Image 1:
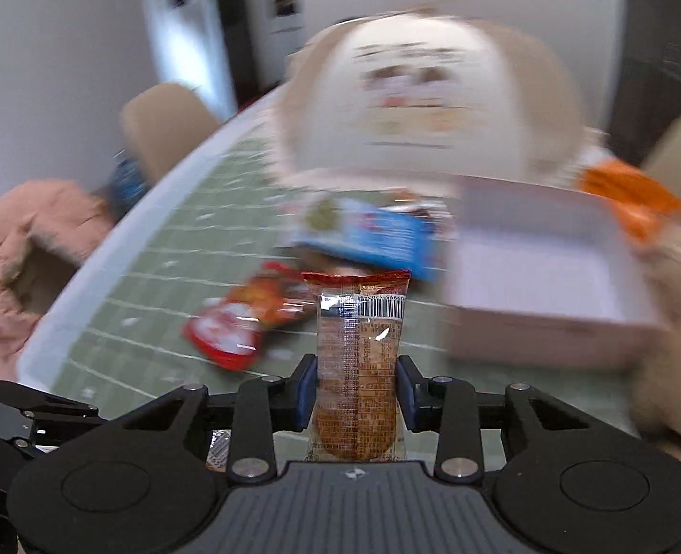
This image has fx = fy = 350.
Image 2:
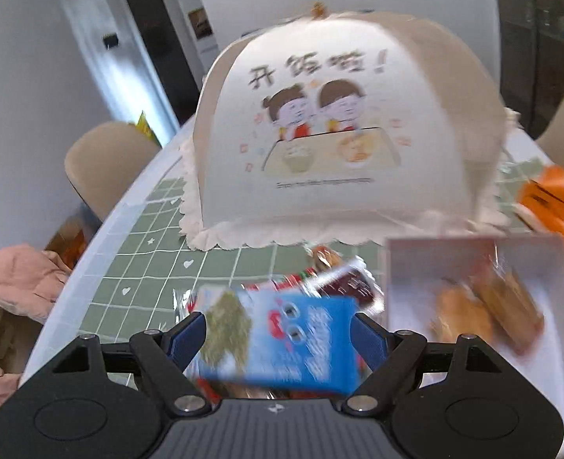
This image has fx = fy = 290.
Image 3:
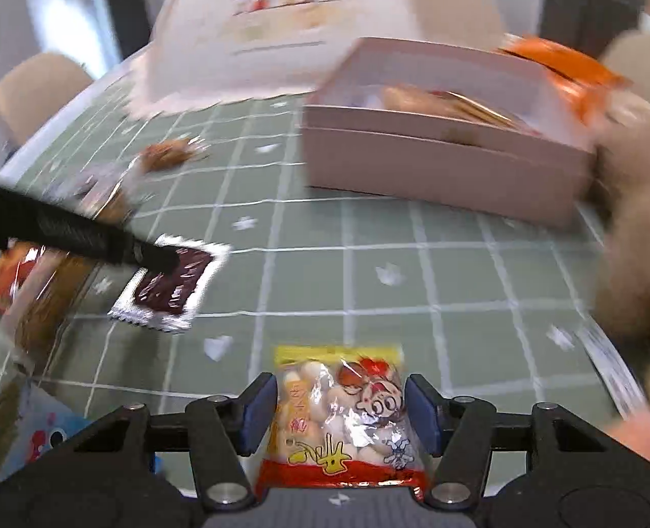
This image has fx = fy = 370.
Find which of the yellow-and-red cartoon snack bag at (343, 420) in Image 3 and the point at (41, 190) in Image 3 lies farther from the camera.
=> The point at (41, 190) in Image 3.
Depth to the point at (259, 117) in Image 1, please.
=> 0.811 m.
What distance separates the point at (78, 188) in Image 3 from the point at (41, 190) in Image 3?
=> 0.075 m.
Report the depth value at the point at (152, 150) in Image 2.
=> 1.050 m.
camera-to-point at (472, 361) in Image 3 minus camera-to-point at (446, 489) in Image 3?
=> 0.120 m.
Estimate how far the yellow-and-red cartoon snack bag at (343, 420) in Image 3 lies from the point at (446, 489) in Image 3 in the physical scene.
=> 0.071 m.
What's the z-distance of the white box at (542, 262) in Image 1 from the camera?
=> 0.343 m.
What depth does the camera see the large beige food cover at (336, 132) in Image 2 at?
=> 0.313 m.
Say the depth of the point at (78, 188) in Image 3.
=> 0.323 m.
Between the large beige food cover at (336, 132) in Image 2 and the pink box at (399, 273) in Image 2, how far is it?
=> 0.167 m.
